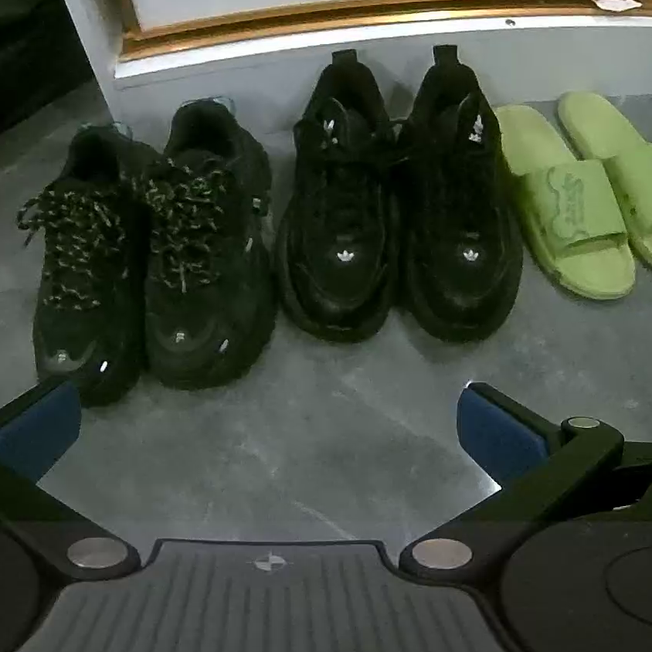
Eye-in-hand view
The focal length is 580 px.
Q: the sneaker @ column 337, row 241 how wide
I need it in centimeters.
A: Looks like 8.4 centimeters.
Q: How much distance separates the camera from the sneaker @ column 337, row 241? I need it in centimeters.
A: It's roughly 44.3 centimeters from the lens.
